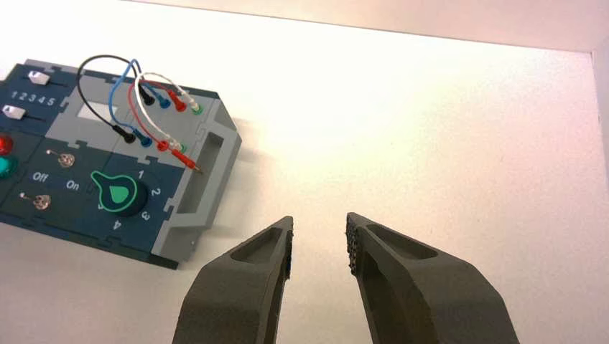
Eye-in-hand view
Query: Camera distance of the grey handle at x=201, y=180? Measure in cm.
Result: 36.7 cm
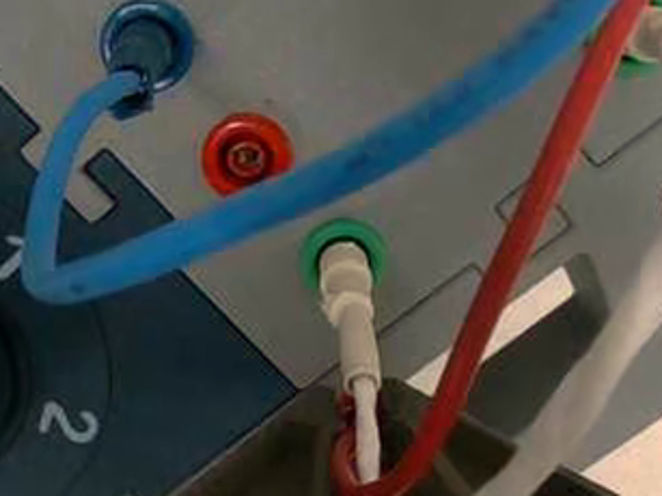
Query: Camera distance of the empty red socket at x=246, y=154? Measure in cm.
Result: 14.3 cm
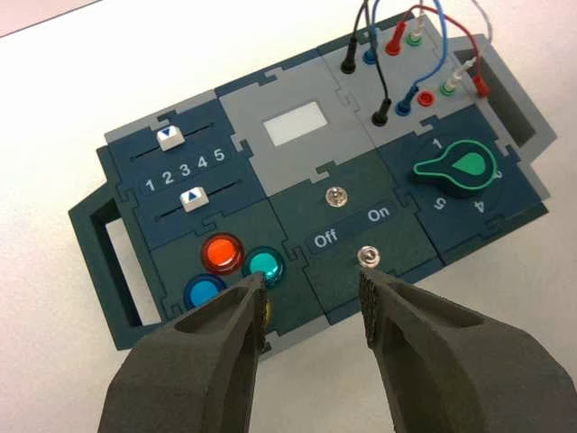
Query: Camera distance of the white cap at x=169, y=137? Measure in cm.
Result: 30.8 cm
